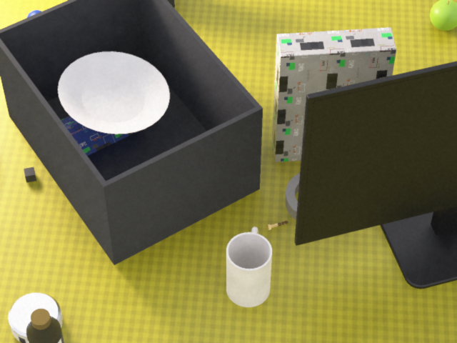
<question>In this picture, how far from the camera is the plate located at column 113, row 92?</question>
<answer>2.07 m</answer>
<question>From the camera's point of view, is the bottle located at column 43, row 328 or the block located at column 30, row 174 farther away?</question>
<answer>the block</answer>
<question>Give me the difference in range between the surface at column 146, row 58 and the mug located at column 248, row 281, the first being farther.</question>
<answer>0.41 m</answer>
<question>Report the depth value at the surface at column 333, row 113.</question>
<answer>1.65 m</answer>
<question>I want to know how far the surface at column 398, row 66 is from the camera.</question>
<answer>2.28 m</answer>
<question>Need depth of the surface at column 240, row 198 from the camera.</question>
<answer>2.08 m</answer>
